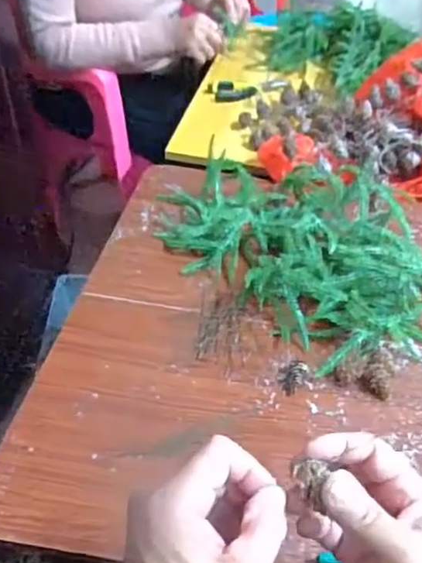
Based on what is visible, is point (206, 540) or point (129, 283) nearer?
point (206, 540)

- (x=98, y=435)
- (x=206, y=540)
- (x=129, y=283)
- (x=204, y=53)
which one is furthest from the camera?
(x=204, y=53)

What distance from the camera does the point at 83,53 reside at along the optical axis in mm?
1126

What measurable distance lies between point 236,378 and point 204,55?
2.468 ft

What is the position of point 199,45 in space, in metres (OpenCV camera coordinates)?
(-0.017, -0.425, 1.121)

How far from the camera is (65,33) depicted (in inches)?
43.66

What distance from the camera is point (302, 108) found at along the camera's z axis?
1001mm

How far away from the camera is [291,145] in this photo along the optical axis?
2.621ft

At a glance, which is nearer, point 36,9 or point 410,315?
point 410,315

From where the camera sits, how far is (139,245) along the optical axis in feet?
2.386

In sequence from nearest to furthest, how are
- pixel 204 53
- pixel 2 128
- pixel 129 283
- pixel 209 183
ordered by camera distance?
1. pixel 129 283
2. pixel 209 183
3. pixel 2 128
4. pixel 204 53

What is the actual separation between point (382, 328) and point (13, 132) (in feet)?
2.377

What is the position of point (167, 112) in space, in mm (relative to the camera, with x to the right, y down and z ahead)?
(-94, -377, 1384)

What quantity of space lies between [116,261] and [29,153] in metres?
0.472

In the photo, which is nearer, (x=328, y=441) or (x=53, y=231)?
(x=328, y=441)

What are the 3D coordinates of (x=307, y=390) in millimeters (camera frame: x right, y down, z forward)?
(97, 110, 561)

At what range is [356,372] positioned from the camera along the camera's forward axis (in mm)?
558

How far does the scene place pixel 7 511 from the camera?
46.3 centimetres

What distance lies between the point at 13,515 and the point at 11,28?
0.776 meters

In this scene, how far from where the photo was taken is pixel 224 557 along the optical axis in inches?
10.90

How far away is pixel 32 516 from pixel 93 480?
0.178 feet

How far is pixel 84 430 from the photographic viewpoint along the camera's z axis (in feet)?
1.708

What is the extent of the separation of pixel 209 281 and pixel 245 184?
158mm
